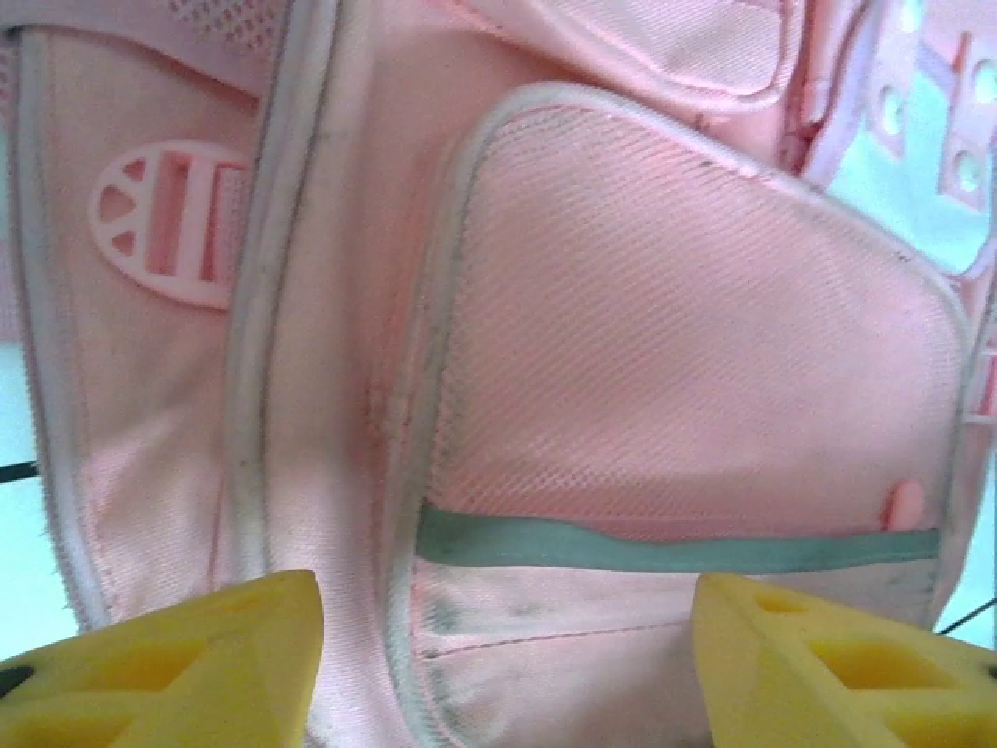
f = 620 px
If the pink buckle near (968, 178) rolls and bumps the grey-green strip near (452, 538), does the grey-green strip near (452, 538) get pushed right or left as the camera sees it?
left

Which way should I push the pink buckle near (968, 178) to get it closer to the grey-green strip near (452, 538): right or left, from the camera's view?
left

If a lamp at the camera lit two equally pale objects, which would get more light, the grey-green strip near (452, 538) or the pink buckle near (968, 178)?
the grey-green strip

